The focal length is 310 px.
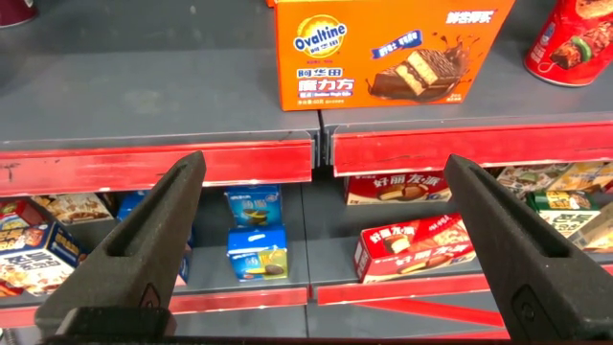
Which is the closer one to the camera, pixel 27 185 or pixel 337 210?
pixel 27 185

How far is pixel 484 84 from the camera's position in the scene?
322mm

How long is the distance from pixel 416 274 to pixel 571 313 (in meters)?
0.547

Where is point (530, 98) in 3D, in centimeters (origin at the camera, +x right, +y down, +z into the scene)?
(22.1, -7.4, 30.9)

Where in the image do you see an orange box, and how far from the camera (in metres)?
(384,53), 0.263 metres

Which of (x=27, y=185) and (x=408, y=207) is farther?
(x=408, y=207)

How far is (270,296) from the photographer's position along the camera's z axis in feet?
1.844

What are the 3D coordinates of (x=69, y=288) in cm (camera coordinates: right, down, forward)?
(-5.1, 2.5, 6.8)

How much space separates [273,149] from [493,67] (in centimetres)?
25.6

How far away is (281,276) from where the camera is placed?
0.559 meters

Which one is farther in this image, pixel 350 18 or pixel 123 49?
pixel 123 49

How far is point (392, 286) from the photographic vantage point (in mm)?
573

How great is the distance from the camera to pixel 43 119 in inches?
11.15

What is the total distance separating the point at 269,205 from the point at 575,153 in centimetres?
42.9

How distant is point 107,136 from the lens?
0.274 metres

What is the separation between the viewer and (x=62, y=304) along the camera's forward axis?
65mm

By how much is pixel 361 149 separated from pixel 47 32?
397 millimetres

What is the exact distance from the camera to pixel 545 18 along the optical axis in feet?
1.321
